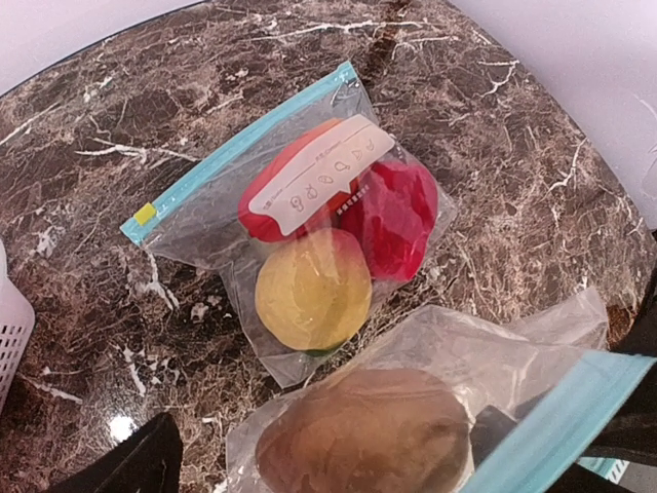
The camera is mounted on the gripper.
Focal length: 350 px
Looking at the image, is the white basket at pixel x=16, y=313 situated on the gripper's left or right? Left.
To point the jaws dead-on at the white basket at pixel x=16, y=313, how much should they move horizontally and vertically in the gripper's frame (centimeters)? Move the gripper 21.9 cm to the left and 3.0 cm down.
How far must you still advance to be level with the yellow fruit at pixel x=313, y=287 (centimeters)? Close to 11.2 cm.
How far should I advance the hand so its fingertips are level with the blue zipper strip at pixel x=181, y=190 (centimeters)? About 15.4 cm along the axis.
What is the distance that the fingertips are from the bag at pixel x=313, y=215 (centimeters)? About 13.0 cm.
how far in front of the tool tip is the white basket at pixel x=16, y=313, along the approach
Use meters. Roughly 0.085 m.
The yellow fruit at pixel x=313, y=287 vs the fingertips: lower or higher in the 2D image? In the 2D image, the yellow fruit at pixel x=313, y=287 appears higher than the fingertips.
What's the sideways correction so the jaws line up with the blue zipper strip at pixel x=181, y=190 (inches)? Probably 3.8 in to the left.
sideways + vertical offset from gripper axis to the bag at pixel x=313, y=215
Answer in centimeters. The sideways and vertical offset from the gripper's axis to the bag at pixel x=313, y=215 is 0.7 cm to the left and 2.3 cm up.
